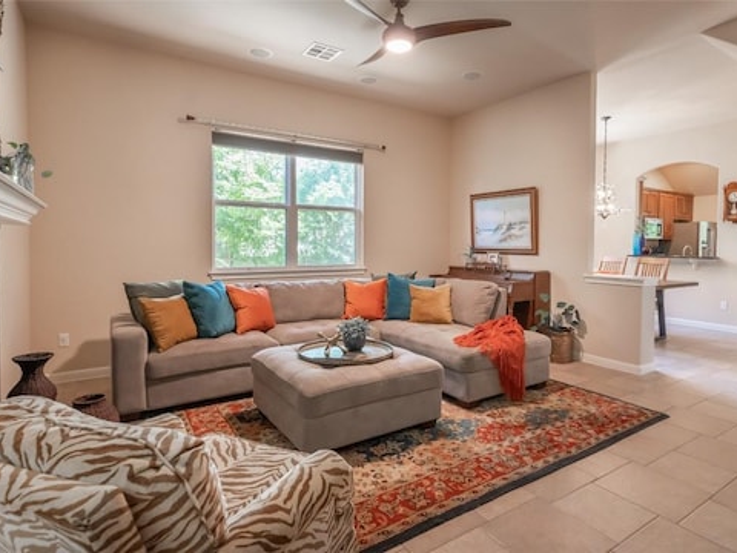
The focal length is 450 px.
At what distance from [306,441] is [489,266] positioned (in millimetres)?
3489

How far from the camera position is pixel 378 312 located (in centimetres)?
434

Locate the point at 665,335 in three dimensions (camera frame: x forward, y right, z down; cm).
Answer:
(542, 379, 76)

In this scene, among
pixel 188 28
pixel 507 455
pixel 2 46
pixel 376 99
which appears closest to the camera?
pixel 507 455

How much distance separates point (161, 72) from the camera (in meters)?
4.18

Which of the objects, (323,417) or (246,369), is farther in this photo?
(246,369)

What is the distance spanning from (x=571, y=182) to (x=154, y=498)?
4.52 metres

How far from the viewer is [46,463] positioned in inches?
31.3

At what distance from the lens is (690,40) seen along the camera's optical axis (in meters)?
3.48

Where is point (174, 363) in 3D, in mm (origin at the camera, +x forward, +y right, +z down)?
(3135, -1310, 591)

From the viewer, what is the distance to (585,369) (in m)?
4.08

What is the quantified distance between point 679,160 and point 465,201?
11.2 ft

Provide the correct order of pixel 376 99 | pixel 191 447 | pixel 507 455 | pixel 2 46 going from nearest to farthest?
pixel 191 447, pixel 507 455, pixel 2 46, pixel 376 99

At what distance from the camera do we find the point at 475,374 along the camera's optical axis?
3104 mm

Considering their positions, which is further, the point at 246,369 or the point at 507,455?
the point at 246,369

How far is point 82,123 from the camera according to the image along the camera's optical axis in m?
3.91

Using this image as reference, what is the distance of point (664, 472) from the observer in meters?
2.18

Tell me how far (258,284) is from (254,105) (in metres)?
1.86

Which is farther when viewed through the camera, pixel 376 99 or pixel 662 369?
pixel 376 99

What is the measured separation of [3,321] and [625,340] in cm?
475

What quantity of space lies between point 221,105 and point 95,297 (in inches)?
82.9

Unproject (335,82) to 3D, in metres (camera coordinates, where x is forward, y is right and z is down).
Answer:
(4.69, -0.33, -2.03)

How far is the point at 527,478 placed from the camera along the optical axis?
84.7 inches
